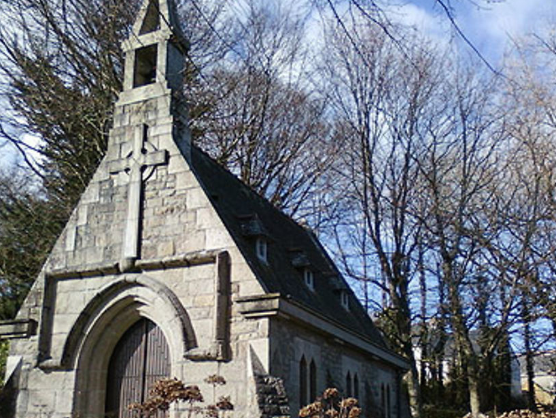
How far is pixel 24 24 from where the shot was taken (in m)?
17.9

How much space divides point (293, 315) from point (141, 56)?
6.87 m

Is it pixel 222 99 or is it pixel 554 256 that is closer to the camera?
pixel 554 256

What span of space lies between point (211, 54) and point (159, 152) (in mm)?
8875

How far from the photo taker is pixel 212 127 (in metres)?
21.8

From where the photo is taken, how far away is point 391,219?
20.6 m

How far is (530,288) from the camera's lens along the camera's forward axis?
17391 mm

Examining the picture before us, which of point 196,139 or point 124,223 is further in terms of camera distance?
point 196,139

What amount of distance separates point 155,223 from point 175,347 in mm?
2404

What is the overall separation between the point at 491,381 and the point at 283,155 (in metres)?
10.3

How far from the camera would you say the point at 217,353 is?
10.7 meters

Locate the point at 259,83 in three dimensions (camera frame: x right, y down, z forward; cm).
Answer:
(-64, -427, 2275)

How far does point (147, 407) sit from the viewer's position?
6.83 m

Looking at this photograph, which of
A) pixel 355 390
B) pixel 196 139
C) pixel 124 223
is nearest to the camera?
pixel 124 223

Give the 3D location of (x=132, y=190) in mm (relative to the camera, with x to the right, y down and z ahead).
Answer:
(-2774, -354, 12686)

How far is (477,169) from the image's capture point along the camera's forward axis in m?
19.5

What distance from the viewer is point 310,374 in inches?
489

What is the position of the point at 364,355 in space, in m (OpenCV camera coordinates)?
(2.08, 3.52, 15.84)

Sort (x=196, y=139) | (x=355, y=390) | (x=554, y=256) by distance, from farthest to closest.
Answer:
(x=196, y=139) → (x=554, y=256) → (x=355, y=390)

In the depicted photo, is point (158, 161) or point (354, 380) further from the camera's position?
point (354, 380)

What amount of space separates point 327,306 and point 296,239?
10.6ft

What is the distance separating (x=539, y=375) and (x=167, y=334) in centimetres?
2536

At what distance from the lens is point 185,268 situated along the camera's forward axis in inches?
460
